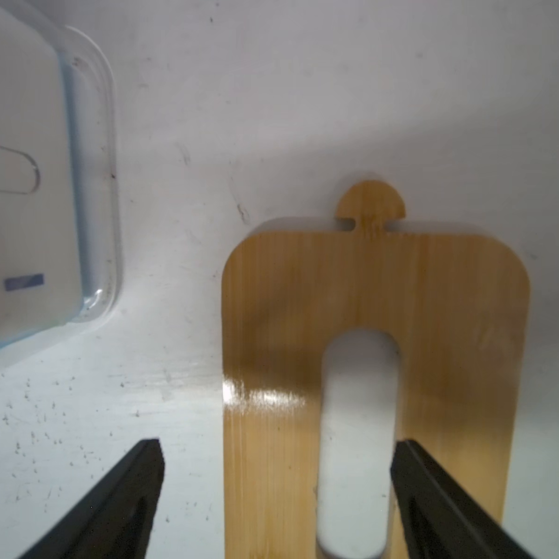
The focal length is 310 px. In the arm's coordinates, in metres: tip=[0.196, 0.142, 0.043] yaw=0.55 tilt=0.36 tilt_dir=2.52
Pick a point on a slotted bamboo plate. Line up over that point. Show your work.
Slotted bamboo plate: pixel (439, 289)
Going straight down, the gripper lands at: (287, 402)
Error right in the picture: about 0.054 m
Error up in the picture: about 0.044 m
Picture right, in the arm's axes = (cos(yaw), sin(yaw)) = (cos(0.55), sin(0.55)) = (0.853, 0.523)
Picture up, in the arm's axes = (-sin(yaw), cos(yaw)) = (-0.523, 0.853)
Move = error right * picture right + error up * picture up = 0.054 * (0.853, 0.523) + 0.044 * (-0.523, 0.853) = (0.023, 0.066) m
Target = tip + move = (0.196, 0.142) + (0.023, 0.066) = (0.219, 0.208) m
Distance to move = sqrt(0.023^2 + 0.066^2) = 0.070 m
Lined up to begin with (within 0.02 m)? 0.070 >= 0.02, so no
